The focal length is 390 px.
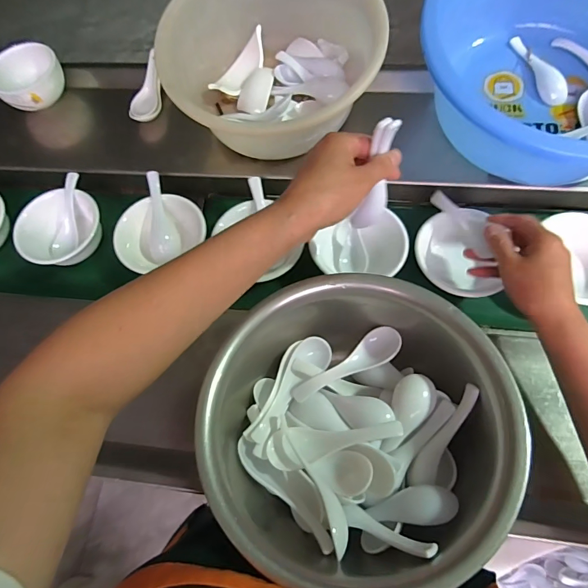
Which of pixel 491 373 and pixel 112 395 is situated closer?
pixel 112 395

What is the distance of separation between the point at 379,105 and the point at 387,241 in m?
0.279

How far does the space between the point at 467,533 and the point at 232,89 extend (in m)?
0.581

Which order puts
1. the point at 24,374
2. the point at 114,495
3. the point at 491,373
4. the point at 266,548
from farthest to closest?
1. the point at 114,495
2. the point at 491,373
3. the point at 266,548
4. the point at 24,374

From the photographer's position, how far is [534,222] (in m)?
0.386

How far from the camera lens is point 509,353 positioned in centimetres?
40.9

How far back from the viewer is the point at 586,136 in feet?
1.608

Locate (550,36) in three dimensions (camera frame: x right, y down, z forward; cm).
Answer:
(34.6, -34.5, 54.7)

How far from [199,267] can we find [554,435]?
0.376 meters

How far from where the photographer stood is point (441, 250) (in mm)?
485

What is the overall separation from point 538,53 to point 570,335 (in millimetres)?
447

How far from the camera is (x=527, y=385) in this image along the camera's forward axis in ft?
1.301

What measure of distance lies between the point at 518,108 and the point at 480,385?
0.403m

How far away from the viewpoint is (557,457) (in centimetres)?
37.5

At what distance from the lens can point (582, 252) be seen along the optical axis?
1.548 feet

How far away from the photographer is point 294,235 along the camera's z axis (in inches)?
11.45

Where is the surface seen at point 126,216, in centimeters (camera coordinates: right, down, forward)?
(-21.5, -9.8, 50.0)

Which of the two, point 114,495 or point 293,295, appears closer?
point 293,295

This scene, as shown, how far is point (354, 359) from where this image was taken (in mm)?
380

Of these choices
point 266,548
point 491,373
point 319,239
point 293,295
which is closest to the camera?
point 266,548

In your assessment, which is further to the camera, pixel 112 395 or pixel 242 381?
pixel 242 381

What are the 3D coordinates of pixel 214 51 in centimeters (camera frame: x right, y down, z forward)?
(-11.1, -33.4, 55.8)

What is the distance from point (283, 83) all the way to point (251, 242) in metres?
0.378
